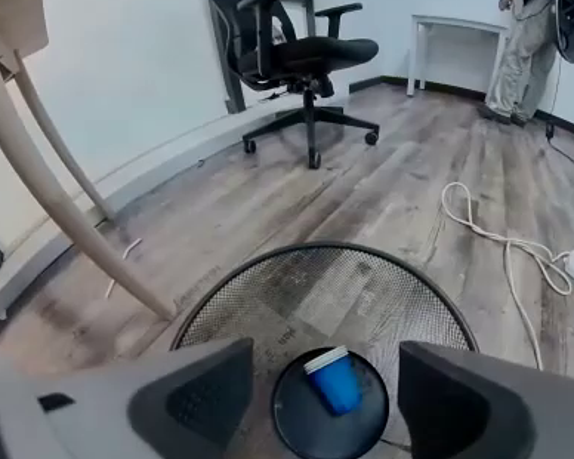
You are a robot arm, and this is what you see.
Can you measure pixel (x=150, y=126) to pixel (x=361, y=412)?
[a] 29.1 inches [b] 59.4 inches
[b]
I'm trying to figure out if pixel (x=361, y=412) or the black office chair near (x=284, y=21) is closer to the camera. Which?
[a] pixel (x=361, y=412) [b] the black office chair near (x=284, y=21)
[a]
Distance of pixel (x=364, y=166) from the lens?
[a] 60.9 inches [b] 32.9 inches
[b]
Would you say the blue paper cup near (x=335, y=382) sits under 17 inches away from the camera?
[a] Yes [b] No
[a]
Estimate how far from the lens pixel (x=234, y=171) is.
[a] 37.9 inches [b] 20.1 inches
[a]
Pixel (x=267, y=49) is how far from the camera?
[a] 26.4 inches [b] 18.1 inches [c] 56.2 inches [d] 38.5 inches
[a]
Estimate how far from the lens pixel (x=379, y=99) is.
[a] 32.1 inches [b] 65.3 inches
[b]
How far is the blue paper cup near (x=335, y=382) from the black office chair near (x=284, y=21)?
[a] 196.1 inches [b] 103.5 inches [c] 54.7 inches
[c]
